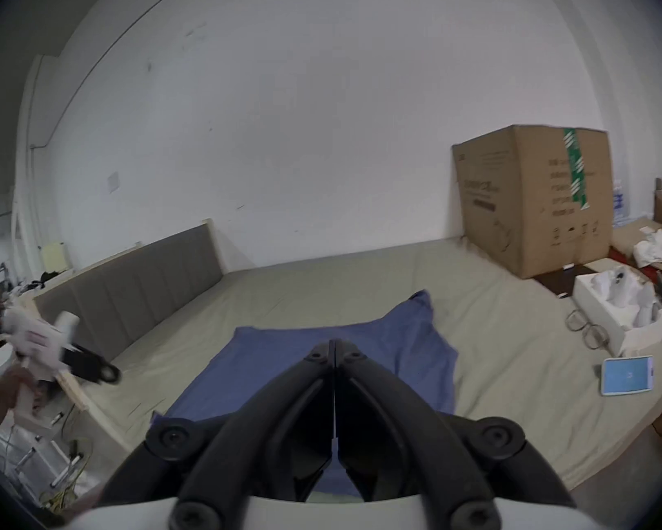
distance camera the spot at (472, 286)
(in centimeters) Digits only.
66.1
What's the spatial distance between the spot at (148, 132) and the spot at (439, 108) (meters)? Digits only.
2.042
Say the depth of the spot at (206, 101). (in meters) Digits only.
1.099
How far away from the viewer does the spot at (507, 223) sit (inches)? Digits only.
26.0
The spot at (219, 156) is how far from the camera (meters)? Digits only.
1.226
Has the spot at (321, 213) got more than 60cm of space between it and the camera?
Yep.
